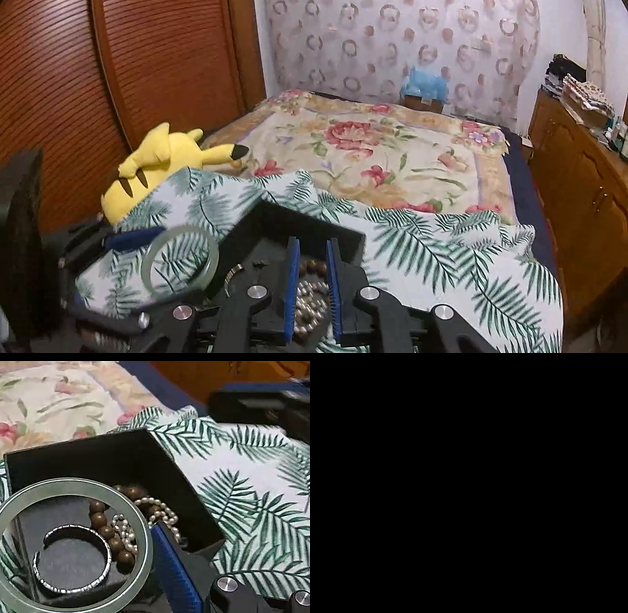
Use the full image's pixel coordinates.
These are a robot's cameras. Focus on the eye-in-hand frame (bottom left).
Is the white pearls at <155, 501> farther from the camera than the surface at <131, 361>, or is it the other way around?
surface at <131, 361>

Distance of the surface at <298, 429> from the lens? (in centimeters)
9.9

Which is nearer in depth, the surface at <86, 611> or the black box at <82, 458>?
surface at <86, 611>

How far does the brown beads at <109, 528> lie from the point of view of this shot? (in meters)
0.228

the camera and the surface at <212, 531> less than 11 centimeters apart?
No.

